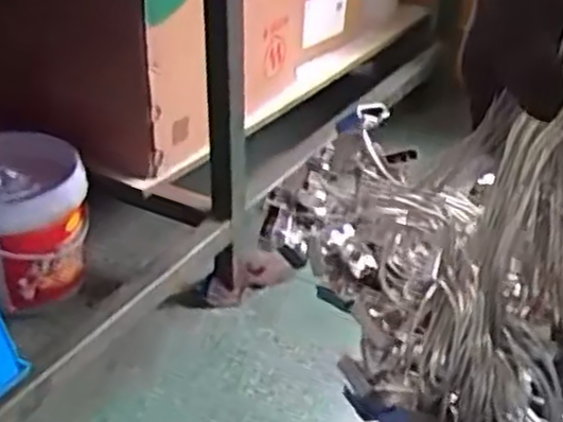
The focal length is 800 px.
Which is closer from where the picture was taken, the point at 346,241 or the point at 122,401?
the point at 346,241

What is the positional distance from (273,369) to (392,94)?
2.500ft

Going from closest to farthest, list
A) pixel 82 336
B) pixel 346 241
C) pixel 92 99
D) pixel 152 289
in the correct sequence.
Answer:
1. pixel 346 241
2. pixel 82 336
3. pixel 152 289
4. pixel 92 99

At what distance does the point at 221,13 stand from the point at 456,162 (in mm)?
603

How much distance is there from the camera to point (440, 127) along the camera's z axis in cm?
170.7

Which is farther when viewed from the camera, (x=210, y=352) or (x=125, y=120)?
(x=125, y=120)

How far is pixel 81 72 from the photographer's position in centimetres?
134.3

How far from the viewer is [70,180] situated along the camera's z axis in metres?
1.202

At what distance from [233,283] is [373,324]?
2.516ft

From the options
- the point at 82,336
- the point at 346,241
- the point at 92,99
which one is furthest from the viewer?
the point at 92,99

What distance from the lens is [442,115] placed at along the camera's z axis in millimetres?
1710

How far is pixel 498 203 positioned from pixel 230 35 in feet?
2.169

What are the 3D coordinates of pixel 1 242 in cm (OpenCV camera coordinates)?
(-41.8, 4.7, 117.6)

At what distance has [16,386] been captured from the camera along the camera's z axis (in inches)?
35.23

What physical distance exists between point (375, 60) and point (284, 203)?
1.294m

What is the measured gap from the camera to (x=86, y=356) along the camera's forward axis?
101.8 cm

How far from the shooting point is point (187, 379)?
1.146m

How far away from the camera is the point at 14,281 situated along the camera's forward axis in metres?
1.200

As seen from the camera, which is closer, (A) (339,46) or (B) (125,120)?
(B) (125,120)

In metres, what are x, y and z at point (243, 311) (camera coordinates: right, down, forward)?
(-0.062, 0.163, 1.283)

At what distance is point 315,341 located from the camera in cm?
119.9

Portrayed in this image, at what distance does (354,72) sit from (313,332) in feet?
2.482

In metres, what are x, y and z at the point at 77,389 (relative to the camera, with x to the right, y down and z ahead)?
(-0.269, 0.236, 1.032)
